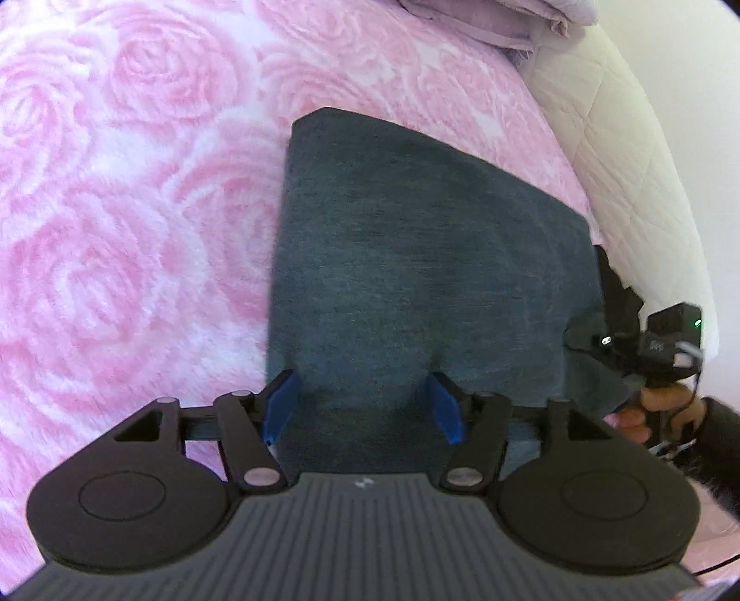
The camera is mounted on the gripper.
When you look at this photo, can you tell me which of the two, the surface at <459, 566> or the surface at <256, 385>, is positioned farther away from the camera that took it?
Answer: The surface at <256, 385>.
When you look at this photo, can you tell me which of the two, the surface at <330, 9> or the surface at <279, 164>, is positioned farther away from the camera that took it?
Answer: The surface at <330, 9>.
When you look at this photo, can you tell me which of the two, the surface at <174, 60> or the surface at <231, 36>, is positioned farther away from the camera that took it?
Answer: The surface at <231, 36>.
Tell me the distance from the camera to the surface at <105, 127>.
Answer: 13 cm.
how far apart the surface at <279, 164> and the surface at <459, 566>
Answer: 22 cm.
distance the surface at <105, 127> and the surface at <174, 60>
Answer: 7 cm.
